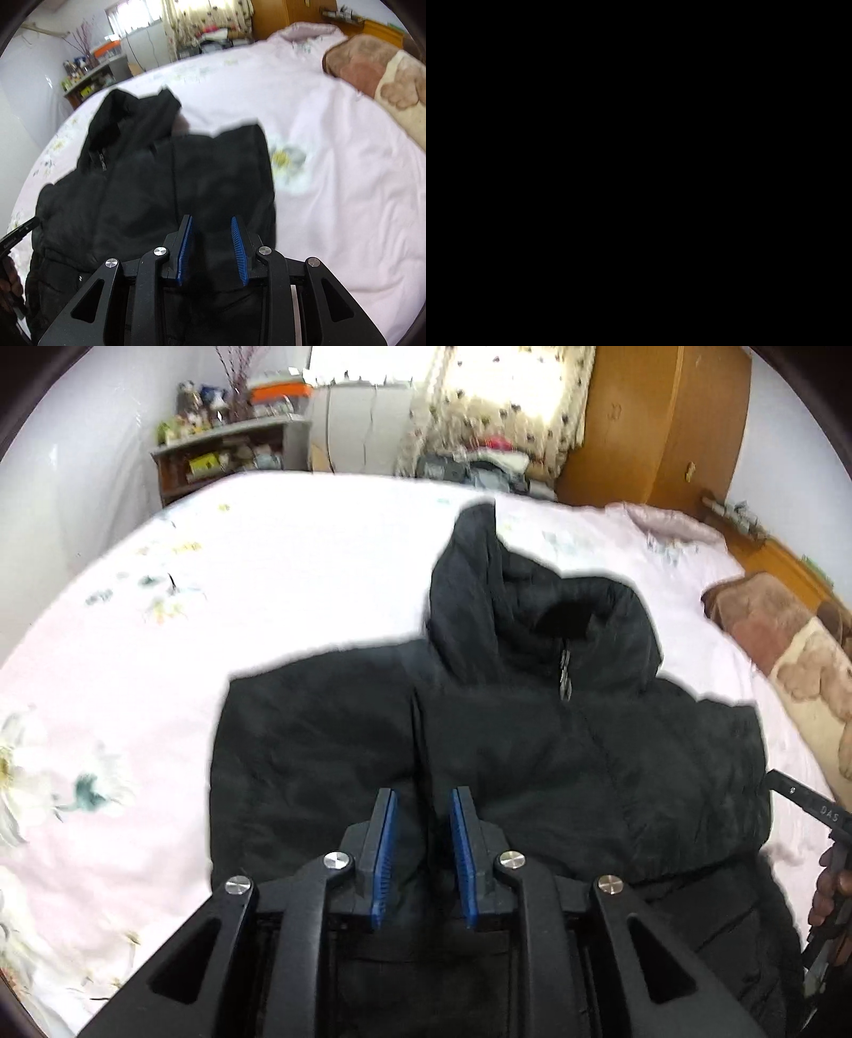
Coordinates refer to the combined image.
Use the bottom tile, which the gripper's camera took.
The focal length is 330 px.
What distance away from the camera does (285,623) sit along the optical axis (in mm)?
291

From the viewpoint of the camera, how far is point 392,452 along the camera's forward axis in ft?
4.394

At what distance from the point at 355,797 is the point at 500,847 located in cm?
8.5

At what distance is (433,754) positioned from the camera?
15.6 cm

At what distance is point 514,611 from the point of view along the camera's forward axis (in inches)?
10.63

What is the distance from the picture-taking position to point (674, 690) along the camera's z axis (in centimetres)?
27.4

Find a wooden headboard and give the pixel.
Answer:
(661, 426)

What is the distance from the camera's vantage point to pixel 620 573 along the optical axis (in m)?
0.566

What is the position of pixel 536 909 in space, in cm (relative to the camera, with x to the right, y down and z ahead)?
(2.5, 4.3, 5.8)

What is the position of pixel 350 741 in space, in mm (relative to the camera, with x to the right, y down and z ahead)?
(-36, 16, 167)

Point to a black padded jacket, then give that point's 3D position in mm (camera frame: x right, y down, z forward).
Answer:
(533, 740), at (64, 17, 176)

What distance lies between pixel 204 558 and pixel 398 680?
37.8 cm

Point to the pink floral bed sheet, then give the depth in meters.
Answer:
[267,570], 0.346 meters

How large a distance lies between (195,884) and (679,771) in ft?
1.111

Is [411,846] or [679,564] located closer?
[411,846]

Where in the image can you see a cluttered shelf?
(223, 453)

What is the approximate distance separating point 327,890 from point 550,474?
199.6 cm

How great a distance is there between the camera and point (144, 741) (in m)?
0.182

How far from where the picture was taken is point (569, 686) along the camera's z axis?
0.829ft

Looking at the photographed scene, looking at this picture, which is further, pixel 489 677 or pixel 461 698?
pixel 489 677

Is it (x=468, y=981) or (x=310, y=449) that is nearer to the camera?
(x=468, y=981)
